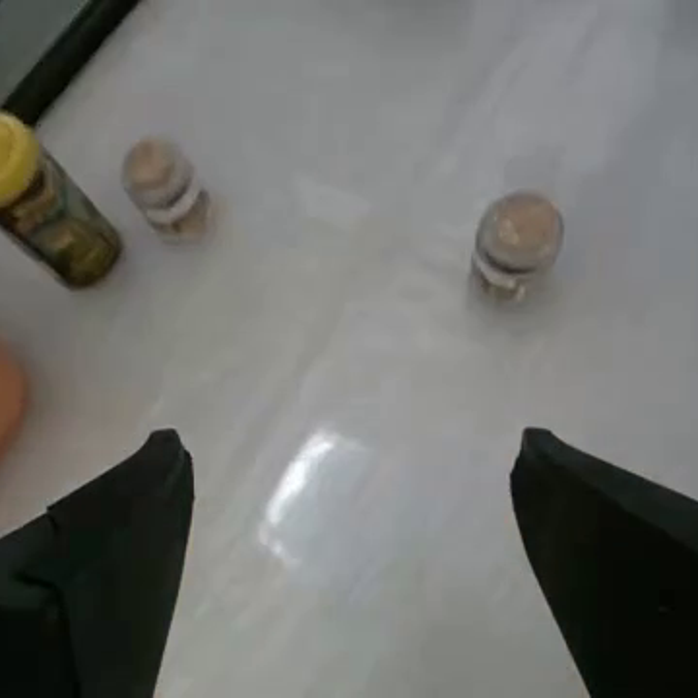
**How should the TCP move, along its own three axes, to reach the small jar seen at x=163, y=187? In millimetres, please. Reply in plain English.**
In the end effector's own frame, reaching the small jar seen at x=163, y=187 takes a move of 83 mm left, 24 mm up and 262 mm forward.

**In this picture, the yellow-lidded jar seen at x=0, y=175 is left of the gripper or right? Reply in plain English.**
Measured against the claw, the yellow-lidded jar seen at x=0, y=175 lies left.

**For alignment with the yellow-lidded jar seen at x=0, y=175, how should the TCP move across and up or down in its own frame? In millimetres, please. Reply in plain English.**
To center the yellow-lidded jar seen at x=0, y=175 on the tool axis, the gripper moves 152 mm left and 34 mm up.

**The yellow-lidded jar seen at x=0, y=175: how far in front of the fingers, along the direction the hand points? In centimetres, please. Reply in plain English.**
To be level with the yellow-lidded jar seen at x=0, y=175, the gripper must still advance 21.5 cm.

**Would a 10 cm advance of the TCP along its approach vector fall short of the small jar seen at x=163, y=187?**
Yes

